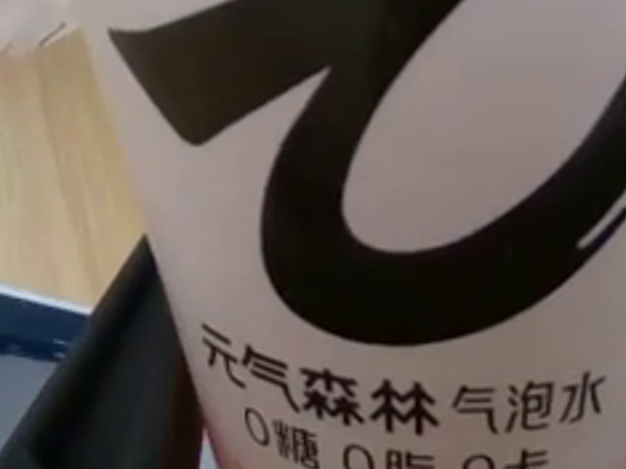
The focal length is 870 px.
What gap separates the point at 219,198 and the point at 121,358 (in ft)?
0.11

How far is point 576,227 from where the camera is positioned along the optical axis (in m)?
0.06

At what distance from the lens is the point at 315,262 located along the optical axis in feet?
0.22

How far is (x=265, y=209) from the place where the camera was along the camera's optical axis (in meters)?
0.07

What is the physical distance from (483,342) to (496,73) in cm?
2.3

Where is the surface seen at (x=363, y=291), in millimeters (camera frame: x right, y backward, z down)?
(4, -68, 5)

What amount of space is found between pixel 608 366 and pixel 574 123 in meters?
0.02

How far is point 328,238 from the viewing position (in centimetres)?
6.7

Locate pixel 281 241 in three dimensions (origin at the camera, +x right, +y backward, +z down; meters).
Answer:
(-0.002, -0.068, 0.001)

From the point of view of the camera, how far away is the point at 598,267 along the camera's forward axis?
0.07 metres

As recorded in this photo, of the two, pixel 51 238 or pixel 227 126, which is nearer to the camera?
pixel 227 126

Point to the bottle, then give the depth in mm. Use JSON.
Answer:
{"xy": [454, 163], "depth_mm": 61}

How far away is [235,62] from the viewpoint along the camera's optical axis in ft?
0.20

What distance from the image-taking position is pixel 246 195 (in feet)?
0.22

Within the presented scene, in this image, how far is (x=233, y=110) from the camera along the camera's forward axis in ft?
0.21

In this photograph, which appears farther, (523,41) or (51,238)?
(51,238)

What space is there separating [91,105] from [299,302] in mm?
312

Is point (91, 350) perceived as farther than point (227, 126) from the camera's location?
Yes
